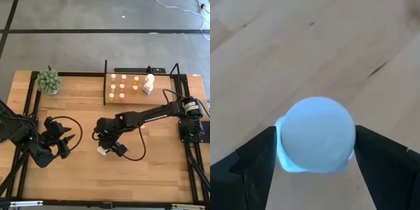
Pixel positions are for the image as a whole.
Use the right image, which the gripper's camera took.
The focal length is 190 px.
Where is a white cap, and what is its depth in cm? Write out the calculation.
Position in the image: (317, 134)
Endpoints: (315, 97), (315, 172)
Span in pixels = 172 - 97 = 75 px
Physical span: about 3.7 cm
Depth = focal length * physical span / span in pixels = 190 * 3.7 / 75 = 9.4 cm
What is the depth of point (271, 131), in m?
0.097
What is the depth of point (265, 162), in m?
0.081
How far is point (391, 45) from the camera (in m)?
0.210
